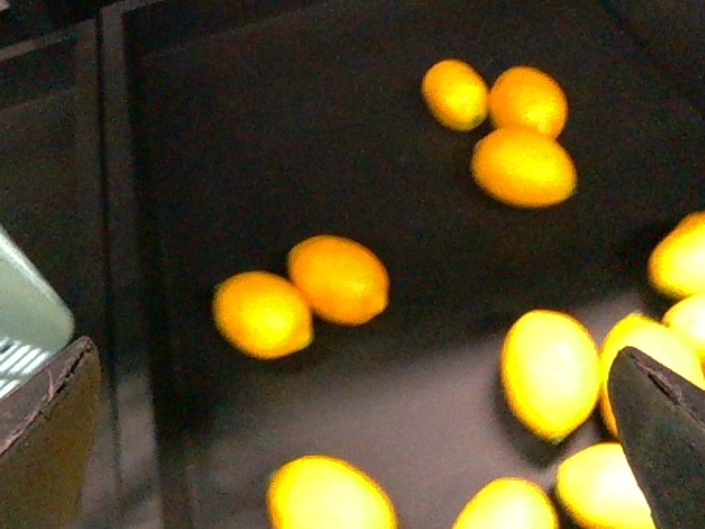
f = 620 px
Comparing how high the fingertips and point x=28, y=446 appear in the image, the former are higher.
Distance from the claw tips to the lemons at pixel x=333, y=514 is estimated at 316 millimetres.
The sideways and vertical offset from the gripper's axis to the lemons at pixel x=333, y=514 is 10 millimetres to the right and 271 millimetres down.
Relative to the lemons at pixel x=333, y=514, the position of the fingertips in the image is higher.
